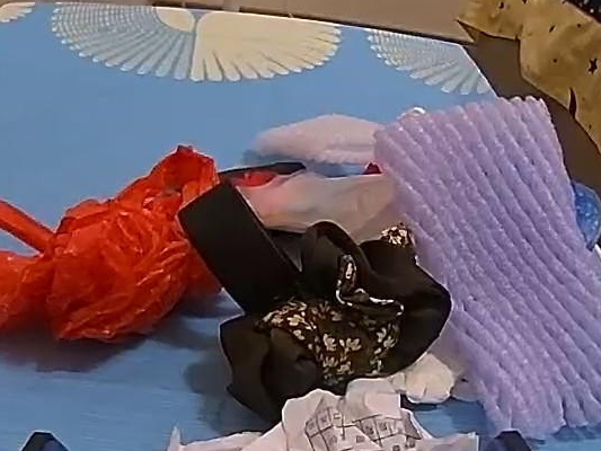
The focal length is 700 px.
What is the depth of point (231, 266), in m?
0.254
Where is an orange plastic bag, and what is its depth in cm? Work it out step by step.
Location: (118, 262)
Edge pixels: (76, 206), (107, 340)
Size in pixels = √((107 − 76)² + (340 − 206)²) = 138 px
Physical size ≈ 4.9 cm
Depth = focal length × physical size ÷ size in pixels = 700 × 4.9 ÷ 138 = 24.9 cm
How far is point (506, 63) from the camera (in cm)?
112.5
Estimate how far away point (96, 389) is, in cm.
24.4
